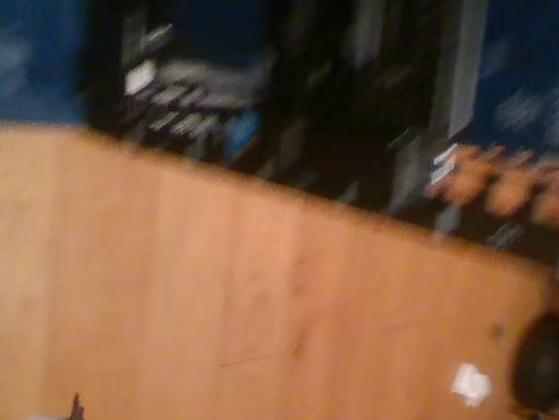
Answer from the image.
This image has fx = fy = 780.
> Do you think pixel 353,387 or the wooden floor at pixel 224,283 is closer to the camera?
wooden floor at pixel 224,283
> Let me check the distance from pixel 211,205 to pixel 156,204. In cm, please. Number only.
3.9
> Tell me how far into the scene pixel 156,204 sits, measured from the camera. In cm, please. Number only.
42.7
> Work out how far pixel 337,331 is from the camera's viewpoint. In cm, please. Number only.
56.6
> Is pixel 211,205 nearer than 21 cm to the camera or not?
No
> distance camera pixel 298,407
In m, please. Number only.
0.558
